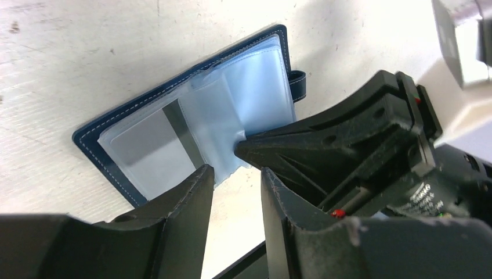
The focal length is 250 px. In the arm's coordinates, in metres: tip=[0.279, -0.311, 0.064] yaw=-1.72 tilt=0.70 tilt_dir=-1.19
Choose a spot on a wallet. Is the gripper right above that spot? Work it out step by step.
Wallet: pixel (176, 130)
Spot straight below the gripper: (195, 134)
Gap right in the picture ≈ -0.014 m
Gap up in the picture ≈ 0.008 m
Picture right, in the arm's axes = (cos(yaw), sin(yaw)) = (cos(-1.72), sin(-1.72)) = (-0.149, -0.989)
Picture up, in the arm's axes = (-sin(yaw), cos(yaw)) = (0.989, -0.149)
Move = gap right · picture right + gap up · picture up = -0.014 · (-0.149, -0.989) + 0.008 · (0.989, -0.149) = (0.010, 0.013) m
Target = tip + move = (0.279, -0.311) + (0.010, 0.013) = (0.289, -0.298) m
Length of the move = √(0.010² + 0.013²) = 0.016 m
Lined up (within 0.02 m)? 0.016 < 0.02, so yes
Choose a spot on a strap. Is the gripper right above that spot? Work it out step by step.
Strap: pixel (296, 75)
Spot straight below the gripper: (195, 134)
Gap right in the picture ≈ 0.094 m
Gap up in the picture ≈ 0.029 m
Picture right, in the arm's axes = (cos(yaw), sin(yaw)) = (cos(-1.72), sin(-1.72)) = (-0.149, -0.989)
Picture up, in the arm's axes = (-sin(yaw), cos(yaw)) = (0.989, -0.149)
Move = gap right · picture right + gap up · picture up = 0.094 · (-0.149, -0.989) + 0.029 · (0.989, -0.149) = (0.015, -0.097) m
Target = tip + move = (0.279, -0.311) + (0.015, -0.097) = (0.294, -0.408) m
Length of the move = √(0.015² + (-0.097)²) = 0.098 m
Lined up (within 0.02 m)? 0.098 ≥ 0.02, so no
